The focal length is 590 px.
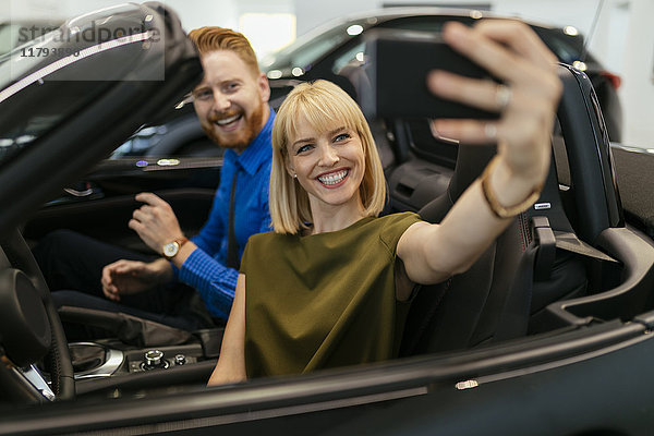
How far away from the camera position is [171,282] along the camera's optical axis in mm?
1962

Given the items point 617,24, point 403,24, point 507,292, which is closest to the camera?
point 507,292

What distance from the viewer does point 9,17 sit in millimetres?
1379

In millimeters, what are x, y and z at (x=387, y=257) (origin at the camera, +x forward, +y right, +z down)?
(1068, 109, 71)

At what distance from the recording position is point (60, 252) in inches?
79.1

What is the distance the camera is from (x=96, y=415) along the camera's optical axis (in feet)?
2.27

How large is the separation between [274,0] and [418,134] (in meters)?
8.68

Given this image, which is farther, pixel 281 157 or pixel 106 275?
pixel 106 275

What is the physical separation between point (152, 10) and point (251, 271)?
0.57 m

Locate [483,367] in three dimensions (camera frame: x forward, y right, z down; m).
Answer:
(0.78, 0.21, 0.20)

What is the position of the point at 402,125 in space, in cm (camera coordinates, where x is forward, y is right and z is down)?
(253, 32, -39)

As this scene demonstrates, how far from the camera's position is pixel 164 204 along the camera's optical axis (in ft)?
5.73

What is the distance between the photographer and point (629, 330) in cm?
88

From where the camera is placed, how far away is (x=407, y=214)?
1.14 metres

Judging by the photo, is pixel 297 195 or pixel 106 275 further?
pixel 106 275

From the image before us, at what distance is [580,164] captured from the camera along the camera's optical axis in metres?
1.23

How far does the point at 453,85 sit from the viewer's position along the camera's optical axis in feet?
1.96

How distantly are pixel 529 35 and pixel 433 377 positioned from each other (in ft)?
1.40

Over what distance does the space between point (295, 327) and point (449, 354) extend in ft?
1.35

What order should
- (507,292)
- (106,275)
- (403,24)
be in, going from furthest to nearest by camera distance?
(403,24) → (106,275) → (507,292)

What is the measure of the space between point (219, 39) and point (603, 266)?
1.17 meters

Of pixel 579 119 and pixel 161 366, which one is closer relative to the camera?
pixel 579 119

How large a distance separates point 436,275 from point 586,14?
6042mm
